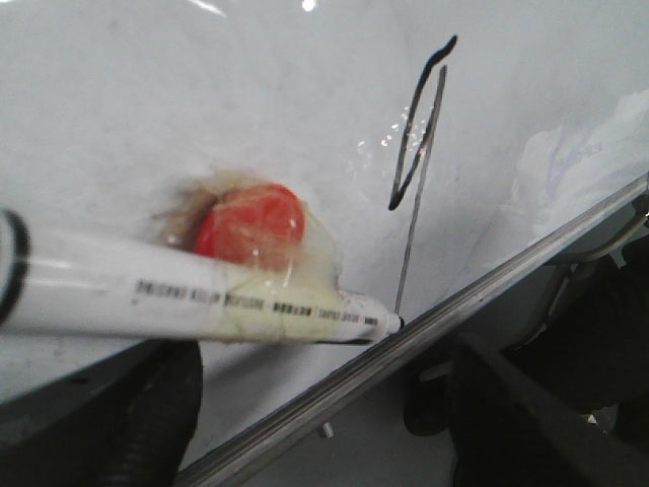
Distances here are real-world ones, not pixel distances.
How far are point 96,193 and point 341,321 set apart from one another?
0.065 meters

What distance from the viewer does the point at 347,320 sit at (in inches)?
5.07

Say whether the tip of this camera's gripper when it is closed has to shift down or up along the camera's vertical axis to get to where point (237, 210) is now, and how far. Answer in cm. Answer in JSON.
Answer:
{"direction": "up", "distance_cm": 3.6}

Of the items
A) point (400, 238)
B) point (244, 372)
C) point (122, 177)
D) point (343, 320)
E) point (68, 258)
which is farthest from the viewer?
point (400, 238)

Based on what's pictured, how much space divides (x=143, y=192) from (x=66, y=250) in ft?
0.091

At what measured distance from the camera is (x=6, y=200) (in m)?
0.084

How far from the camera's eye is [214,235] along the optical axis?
0.349ft

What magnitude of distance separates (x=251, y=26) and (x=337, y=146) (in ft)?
0.137

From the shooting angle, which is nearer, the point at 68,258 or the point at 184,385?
the point at 68,258

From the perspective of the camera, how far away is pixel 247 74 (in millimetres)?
100

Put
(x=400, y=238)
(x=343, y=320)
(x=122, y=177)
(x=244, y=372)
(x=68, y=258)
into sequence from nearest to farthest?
(x=68, y=258)
(x=122, y=177)
(x=343, y=320)
(x=244, y=372)
(x=400, y=238)

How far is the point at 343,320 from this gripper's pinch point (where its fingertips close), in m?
0.014

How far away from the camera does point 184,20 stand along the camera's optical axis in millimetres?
87

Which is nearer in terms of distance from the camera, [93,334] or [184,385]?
[93,334]

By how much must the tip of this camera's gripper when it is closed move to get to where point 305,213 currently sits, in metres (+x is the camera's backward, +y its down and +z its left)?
(-0.012, -0.036, 0.005)

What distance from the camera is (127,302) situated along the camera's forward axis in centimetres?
7.8

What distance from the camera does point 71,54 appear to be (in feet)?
0.258

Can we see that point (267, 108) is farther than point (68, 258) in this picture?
Yes

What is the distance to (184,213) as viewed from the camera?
108 mm

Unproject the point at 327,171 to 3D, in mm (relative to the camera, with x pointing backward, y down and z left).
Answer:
(-133, -14, -1)

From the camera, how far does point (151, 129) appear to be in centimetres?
9.3

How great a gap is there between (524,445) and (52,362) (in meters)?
0.093

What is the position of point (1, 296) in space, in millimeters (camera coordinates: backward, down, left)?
(-66, 10, 42)

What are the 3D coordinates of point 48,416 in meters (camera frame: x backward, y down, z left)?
(-0.114, 0.043, 0.062)

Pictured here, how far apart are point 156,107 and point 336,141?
0.050 metres

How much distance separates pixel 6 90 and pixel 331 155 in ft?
0.241

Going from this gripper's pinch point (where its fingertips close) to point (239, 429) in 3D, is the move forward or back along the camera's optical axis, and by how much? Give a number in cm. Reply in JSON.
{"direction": "forward", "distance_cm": 5.8}
